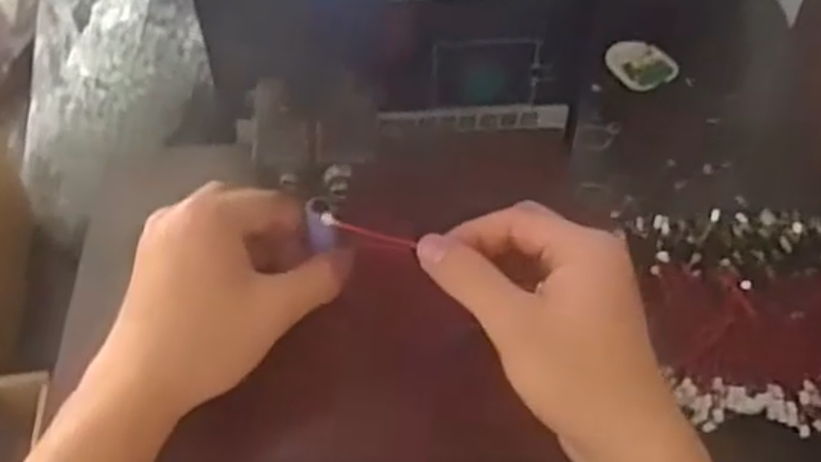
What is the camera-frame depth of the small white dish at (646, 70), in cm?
77.6
